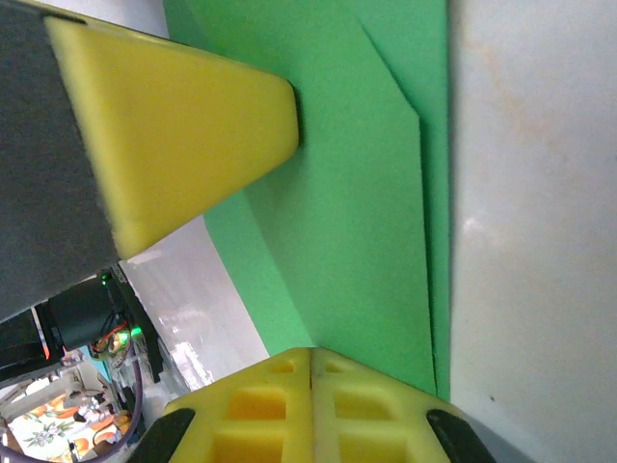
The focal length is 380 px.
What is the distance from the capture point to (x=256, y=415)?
0.07 m

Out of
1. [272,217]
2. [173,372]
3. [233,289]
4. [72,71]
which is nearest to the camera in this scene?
[72,71]

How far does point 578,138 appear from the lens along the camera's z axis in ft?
0.13

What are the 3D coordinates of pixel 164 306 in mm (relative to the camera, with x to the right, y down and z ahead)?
(-95, 50, 253)

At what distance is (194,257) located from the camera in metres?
0.16

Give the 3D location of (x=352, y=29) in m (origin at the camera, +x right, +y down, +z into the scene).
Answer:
(0.007, -0.031, 0.057)

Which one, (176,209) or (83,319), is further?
(83,319)

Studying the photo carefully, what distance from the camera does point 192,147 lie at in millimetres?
61

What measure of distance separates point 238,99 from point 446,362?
56 mm

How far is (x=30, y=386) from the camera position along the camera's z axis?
3.798ft

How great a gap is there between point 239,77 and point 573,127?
4.9 cm

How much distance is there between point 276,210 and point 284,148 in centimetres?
2.1

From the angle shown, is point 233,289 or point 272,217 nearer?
point 272,217

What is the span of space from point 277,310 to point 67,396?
4.728 feet

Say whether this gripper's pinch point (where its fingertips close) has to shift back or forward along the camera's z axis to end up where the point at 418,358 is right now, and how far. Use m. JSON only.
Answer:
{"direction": "back", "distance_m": 0.027}

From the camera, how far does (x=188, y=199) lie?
0.06 meters

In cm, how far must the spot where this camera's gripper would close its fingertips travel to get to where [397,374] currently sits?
2.6

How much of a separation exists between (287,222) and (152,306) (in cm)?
24.3

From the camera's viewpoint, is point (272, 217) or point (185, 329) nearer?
point (272, 217)

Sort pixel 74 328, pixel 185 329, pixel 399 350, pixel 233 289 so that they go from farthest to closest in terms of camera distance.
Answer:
pixel 74 328 → pixel 185 329 → pixel 233 289 → pixel 399 350

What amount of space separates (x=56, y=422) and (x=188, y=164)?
2.99m

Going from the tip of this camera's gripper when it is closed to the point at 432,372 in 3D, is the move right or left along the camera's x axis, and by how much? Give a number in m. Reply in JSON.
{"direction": "right", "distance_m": 0.021}

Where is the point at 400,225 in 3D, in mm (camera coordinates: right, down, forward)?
(15, -1, 62)

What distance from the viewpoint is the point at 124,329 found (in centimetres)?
38.1

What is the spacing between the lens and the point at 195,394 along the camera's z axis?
0.07 m

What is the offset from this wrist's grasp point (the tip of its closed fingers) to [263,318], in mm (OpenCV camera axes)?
(-14, -7, 21)

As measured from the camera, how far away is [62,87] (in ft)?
0.17
